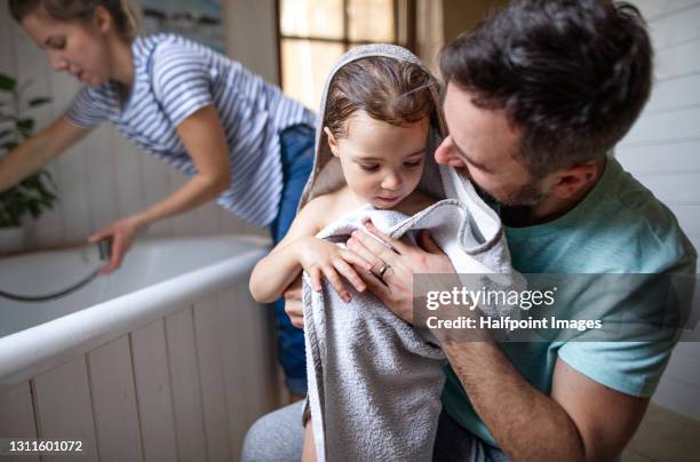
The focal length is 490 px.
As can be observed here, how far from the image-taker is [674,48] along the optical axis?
0.51m

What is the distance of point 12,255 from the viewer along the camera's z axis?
1.50 metres

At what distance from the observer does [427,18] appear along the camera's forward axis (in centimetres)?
204

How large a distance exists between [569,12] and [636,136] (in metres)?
0.22

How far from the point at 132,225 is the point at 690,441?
3.66 ft

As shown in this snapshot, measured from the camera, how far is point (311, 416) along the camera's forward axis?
61 cm

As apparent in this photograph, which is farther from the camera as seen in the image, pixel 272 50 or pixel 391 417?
pixel 272 50

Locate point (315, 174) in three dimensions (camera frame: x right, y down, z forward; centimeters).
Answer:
(-5, -8, 71)

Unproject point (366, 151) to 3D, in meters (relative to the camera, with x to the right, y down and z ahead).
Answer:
(0.02, -0.10, 0.61)

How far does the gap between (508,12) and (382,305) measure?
0.33m

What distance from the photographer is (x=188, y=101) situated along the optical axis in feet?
3.33

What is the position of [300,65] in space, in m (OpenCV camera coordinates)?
(-0.21, -0.71, 2.11)

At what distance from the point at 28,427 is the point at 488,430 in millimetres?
574

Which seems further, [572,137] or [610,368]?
[610,368]

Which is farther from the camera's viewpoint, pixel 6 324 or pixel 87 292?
pixel 87 292

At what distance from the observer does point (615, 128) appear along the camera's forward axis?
430mm

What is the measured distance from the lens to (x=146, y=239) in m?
1.80

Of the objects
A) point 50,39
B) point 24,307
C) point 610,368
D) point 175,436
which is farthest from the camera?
point 24,307

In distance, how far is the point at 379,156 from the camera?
0.61 metres

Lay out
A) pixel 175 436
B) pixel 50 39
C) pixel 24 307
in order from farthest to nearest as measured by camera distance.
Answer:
pixel 24 307 → pixel 50 39 → pixel 175 436

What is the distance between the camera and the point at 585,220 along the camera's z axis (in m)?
0.55

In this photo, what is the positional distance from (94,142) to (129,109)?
67 cm

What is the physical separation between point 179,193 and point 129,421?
0.50m
